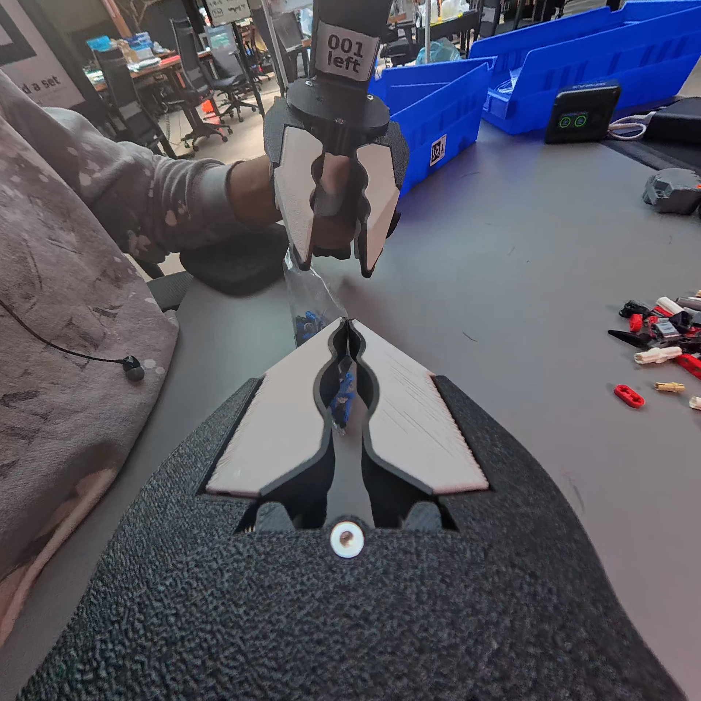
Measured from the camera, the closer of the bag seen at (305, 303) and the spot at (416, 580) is the spot at (416, 580).
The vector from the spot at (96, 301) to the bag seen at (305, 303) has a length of 8.6 inches.
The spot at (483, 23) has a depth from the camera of 100.0 inches.
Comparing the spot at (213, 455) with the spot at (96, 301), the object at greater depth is the spot at (96, 301).
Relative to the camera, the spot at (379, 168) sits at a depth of 7.4 inches.
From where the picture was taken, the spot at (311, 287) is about 6.4 inches away.
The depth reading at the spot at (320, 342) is 4.5 inches.
